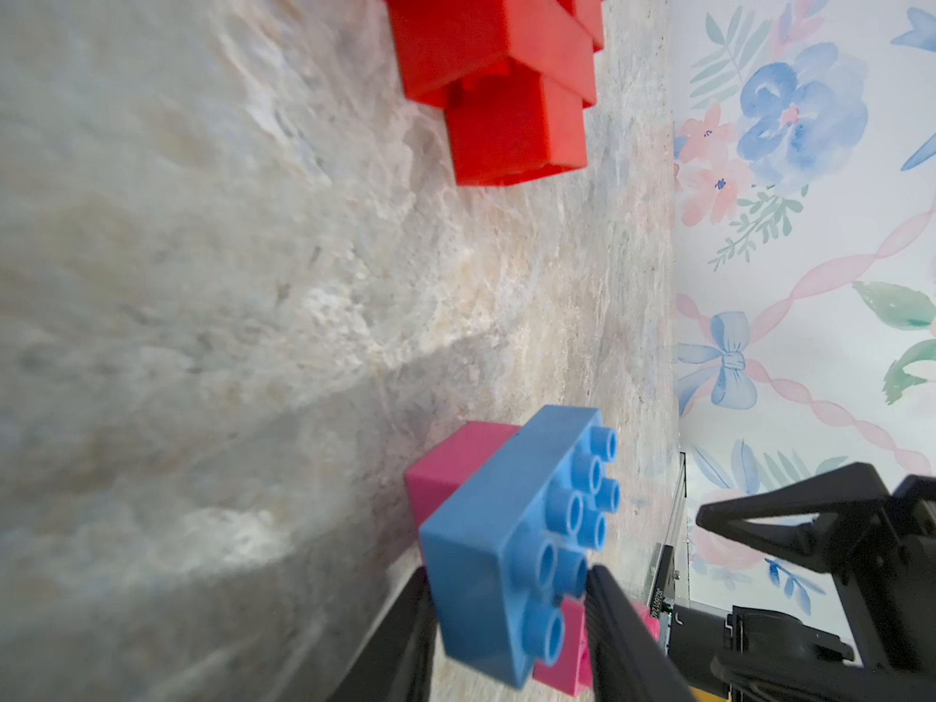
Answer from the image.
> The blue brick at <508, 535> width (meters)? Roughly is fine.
The width across the blue brick at <508, 535> works out to 0.03 meters.
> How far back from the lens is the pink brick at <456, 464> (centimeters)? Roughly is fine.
The estimated depth of the pink brick at <456, 464> from the camera is 10 centimeters.
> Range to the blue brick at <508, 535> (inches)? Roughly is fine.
In this image, the depth of the blue brick at <508, 535> is roughly 3 inches.
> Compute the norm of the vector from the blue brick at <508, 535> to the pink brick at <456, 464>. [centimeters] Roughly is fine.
A straight line from the blue brick at <508, 535> to the pink brick at <456, 464> would be 3 centimeters long.
